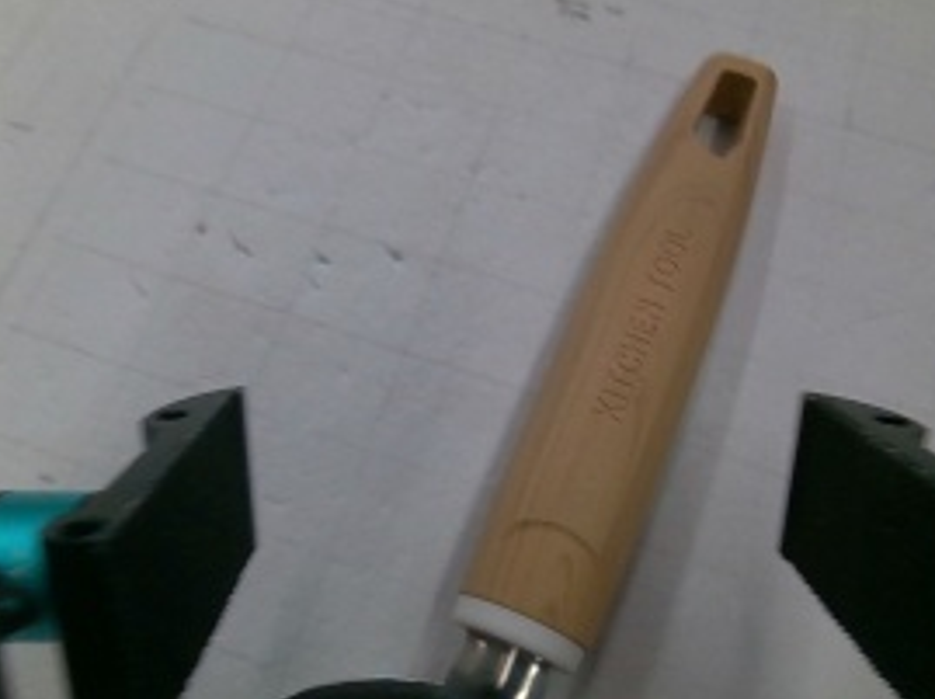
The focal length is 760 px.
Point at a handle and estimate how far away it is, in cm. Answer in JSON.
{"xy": [571, 509], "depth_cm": 11.2}
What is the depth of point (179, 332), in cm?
14.2
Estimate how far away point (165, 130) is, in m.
0.157
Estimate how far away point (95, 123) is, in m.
0.157
